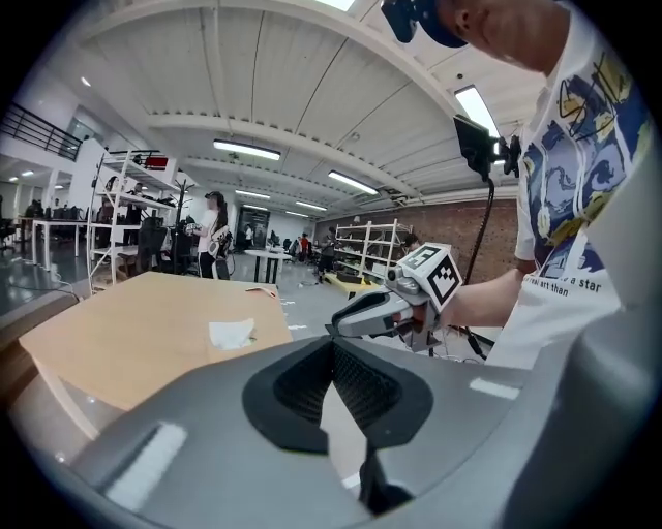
From the lens, the spot at pixel (284,132) is about 6.6 ft away.
The distance between the lens and the person near (214,232) is 5.3 ft.
The distance between the lens and the tissue near (230,334) is 1.2 ft.
In the comparison between the spot at pixel (344,190) and the spot at pixel (343,145), the closer to the camera is the spot at pixel (343,145).
The camera sees the spot at pixel (224,306) at a depth of 2.2 ft.
